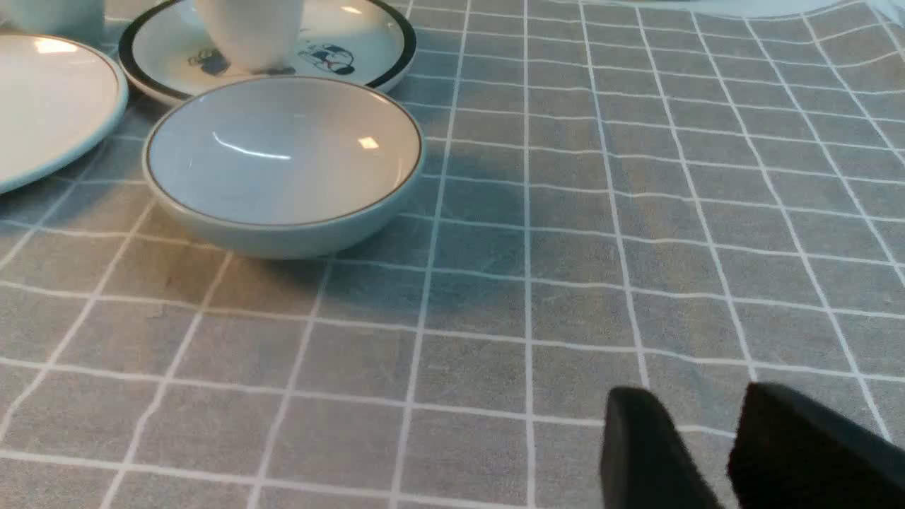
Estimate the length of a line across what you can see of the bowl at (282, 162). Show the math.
Physical span ≈ 12.2 cm
Edges: (143, 167), (423, 167)
Apparent span = 423 − 143 = 280 px
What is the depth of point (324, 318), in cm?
28.6
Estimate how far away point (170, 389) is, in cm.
25.5
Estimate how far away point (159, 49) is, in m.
0.422
